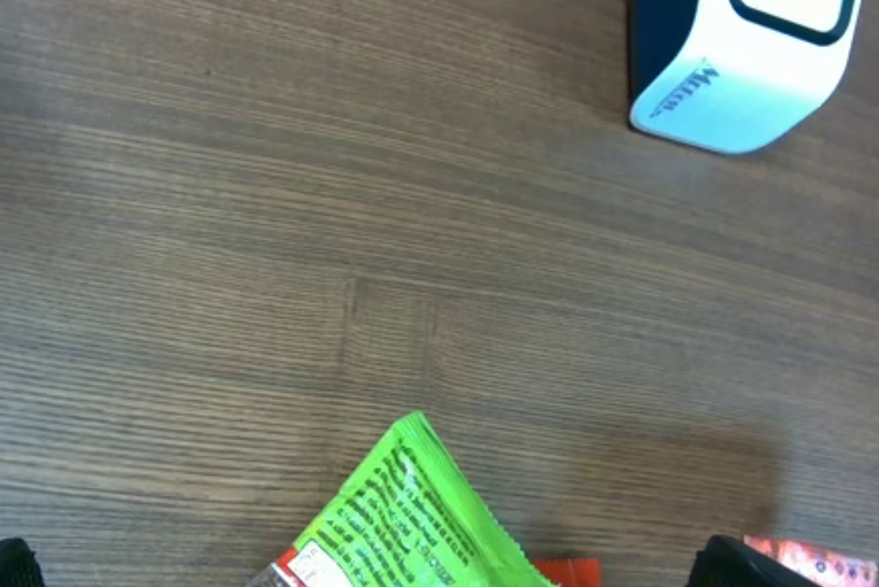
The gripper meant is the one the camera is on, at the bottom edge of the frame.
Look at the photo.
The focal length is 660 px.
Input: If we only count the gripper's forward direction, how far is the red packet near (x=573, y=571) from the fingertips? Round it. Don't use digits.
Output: five inches
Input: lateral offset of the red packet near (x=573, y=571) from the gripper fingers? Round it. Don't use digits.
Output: right by three inches
